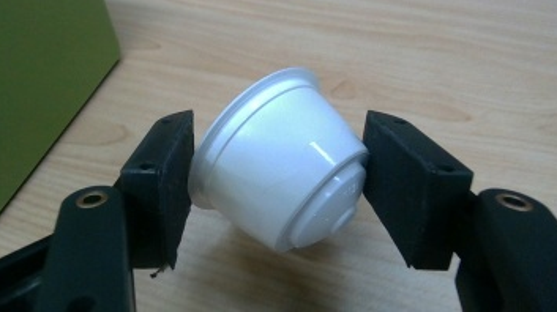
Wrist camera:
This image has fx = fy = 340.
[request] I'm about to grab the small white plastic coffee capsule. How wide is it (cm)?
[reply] 3.8 cm
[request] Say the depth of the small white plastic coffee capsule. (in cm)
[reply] 7.7 cm
